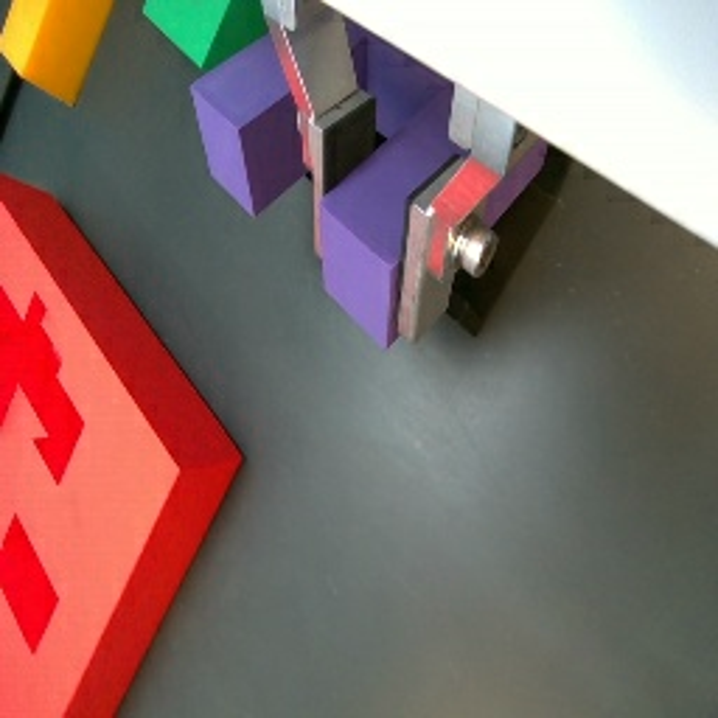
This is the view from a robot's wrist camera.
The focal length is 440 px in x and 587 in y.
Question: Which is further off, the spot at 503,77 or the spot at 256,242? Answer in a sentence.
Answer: Checking the spot at 503,77 against the spot at 256,242, the farther from the camera turns out to be the spot at 256,242.

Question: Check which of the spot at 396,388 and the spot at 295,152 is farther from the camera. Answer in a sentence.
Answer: Seen from the camera, of the spot at 396,388 and the spot at 295,152 the further one is the spot at 396,388.

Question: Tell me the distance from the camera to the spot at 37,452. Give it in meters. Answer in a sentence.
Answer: Looking through the camera, the spot at 37,452 is about 0.251 m away.

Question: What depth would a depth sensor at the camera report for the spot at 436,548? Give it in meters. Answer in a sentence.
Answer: The spot at 436,548 lies at roughly 0.213 m from the camera.

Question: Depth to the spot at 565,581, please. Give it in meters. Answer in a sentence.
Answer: The camera's distance to the spot at 565,581 comes out to 0.190 m.

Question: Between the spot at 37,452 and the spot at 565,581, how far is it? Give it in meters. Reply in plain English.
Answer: Straight-line distance, the spot at 565,581 to the spot at 37,452: 0.282 m.

